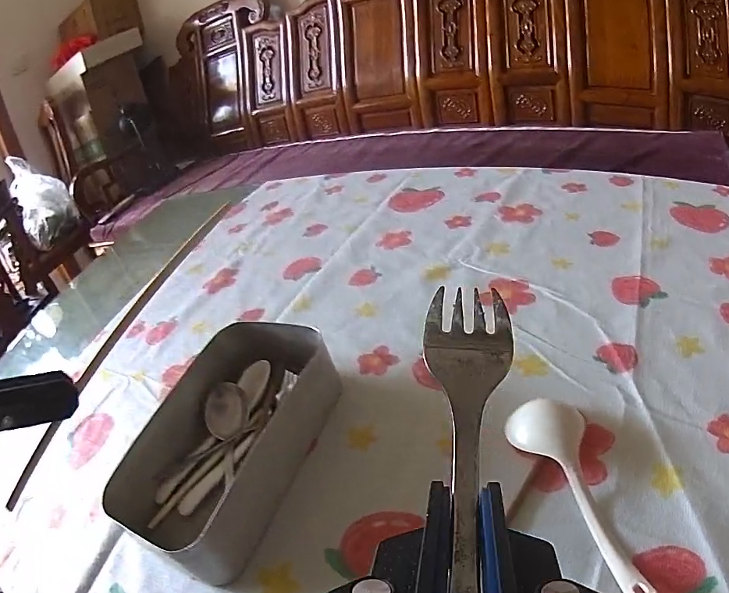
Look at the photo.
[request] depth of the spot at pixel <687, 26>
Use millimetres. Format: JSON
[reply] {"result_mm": 880}
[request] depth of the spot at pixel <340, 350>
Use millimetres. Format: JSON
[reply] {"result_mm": 445}
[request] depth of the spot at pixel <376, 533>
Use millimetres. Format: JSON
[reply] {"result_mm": 283}
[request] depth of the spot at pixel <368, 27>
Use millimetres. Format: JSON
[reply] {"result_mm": 1362}
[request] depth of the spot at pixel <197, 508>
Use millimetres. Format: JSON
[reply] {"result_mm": 339}
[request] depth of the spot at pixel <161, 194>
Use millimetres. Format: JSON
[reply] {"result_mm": 1641}
